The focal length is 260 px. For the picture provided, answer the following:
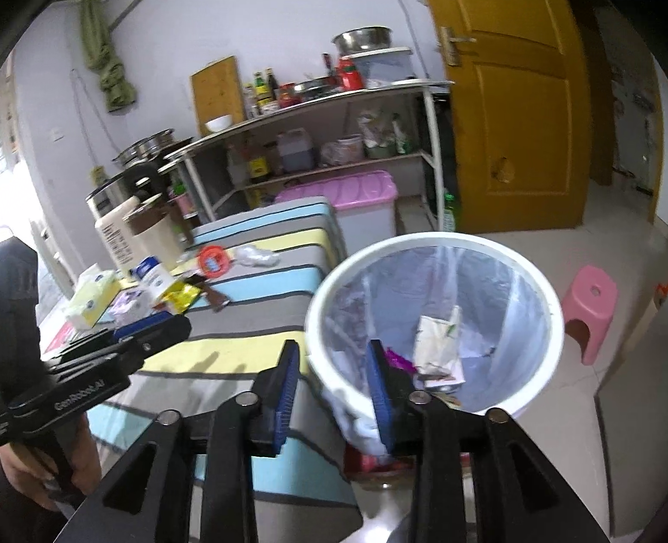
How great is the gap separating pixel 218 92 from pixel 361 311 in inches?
56.85

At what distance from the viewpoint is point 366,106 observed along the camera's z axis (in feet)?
3.144

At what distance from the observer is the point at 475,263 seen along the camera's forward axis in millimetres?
291

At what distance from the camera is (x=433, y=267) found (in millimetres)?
321

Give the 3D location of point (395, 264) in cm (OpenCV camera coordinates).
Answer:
(7.7, -0.9, 32.4)

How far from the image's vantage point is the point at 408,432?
0.214 ft

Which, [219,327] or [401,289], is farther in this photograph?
[401,289]

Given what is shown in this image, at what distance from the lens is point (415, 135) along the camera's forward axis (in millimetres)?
1147

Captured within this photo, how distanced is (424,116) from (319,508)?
134.2 cm

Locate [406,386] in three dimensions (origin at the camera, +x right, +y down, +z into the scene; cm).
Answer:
(2.6, 4.1, 8.5)

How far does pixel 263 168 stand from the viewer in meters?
1.247

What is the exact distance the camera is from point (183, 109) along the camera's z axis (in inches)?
46.42

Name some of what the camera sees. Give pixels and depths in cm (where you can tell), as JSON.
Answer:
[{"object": "white pouch", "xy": [439, 342], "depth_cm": 29.9}, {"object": "white bin", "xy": [556, 324]}, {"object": "pink-lidded box", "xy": [354, 195], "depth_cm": 99.6}, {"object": "striped table", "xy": [268, 294], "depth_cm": 29.8}, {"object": "pink stool", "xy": [590, 311]}, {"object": "purple wrapper", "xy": [397, 362]}]

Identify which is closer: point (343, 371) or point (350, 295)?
point (343, 371)

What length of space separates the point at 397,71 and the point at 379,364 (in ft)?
3.950

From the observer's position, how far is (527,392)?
0.129m

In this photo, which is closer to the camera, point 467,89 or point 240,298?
point 240,298

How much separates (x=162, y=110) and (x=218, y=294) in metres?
1.650
